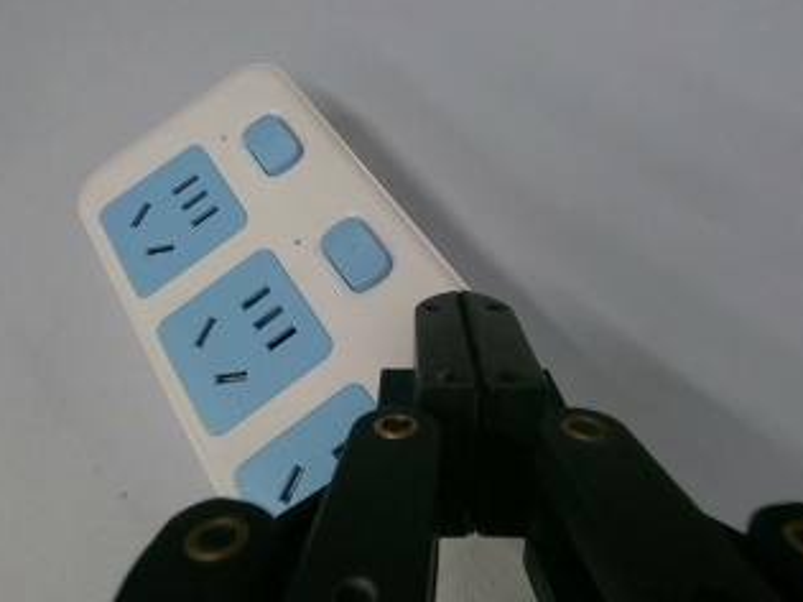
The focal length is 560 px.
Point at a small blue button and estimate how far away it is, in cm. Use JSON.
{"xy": [274, 146], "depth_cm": 14.4}
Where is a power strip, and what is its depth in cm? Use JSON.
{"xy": [274, 264], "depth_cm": 13.3}
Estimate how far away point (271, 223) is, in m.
0.14
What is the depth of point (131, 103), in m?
0.20
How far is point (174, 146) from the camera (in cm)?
15.4
